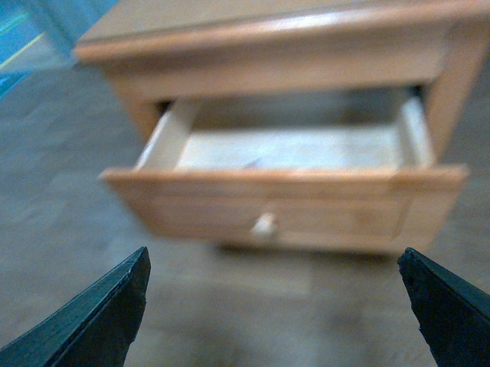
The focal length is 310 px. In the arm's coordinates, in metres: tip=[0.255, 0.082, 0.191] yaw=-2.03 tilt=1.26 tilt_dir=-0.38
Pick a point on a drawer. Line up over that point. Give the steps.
Drawer: at (320, 179)
Going straight down, the gripper lands: below the image
Gap right in the image ≈ 0.031 m
Gap up in the image ≈ 0.149 m
Image right, in the arm's axes = (cos(yaw), sin(yaw)) = (cos(-2.03), sin(-2.03)) = (-0.443, -0.896)
Image up, in the arm's axes = (-sin(yaw), cos(yaw)) = (0.896, -0.443)
Move = gap right × image right + gap up × image up = 0.031 × (-0.443, -0.896) + 0.149 × (0.896, -0.443) = (0.120, -0.094) m
Goal = tip + move = (0.255, 0.082) + (0.120, -0.094) = (0.375, -0.012) m
Distance to move = √(0.120² + (-0.094)²) = 0.152 m
Lined up to begin with (within 0.02 m)? 0.152 ≥ 0.02, so no
